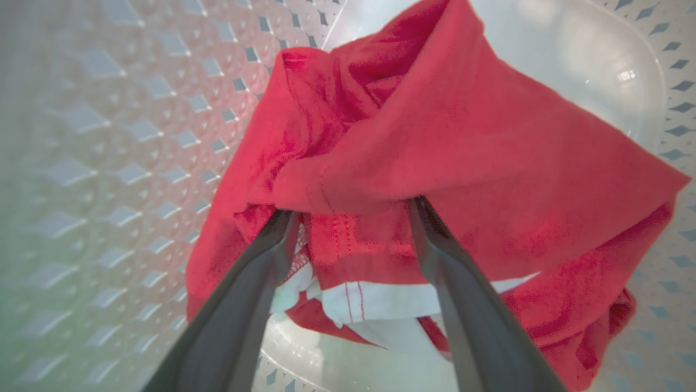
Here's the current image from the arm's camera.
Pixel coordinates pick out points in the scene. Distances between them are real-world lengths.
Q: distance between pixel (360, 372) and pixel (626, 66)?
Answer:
Best guess: 22.8 cm.
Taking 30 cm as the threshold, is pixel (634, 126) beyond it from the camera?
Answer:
No
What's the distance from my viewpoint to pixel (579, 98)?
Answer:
Estimated at 14.4 cm.
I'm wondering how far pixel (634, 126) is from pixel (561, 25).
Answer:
They're about 6.8 cm apart.
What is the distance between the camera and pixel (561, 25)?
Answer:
Pixel (561, 25) sits about 13.8 cm away.
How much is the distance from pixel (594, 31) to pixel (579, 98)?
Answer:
About 3.5 cm.
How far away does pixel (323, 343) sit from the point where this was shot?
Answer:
About 15.3 cm from the camera.
